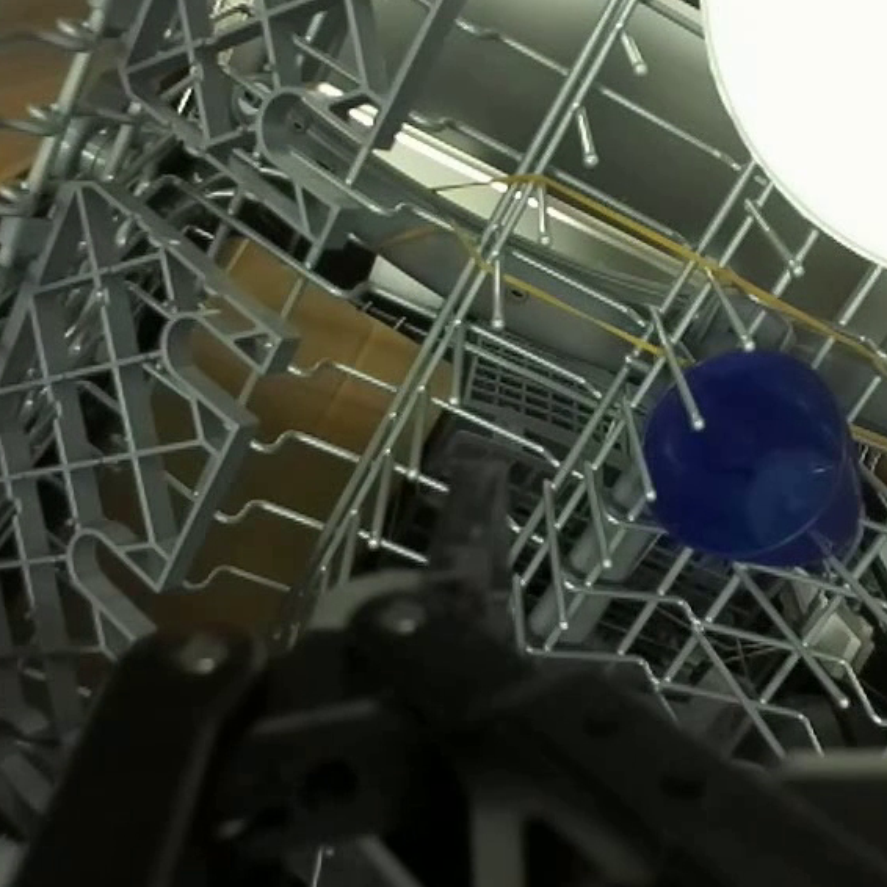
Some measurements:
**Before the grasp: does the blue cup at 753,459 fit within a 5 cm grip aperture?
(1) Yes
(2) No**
2

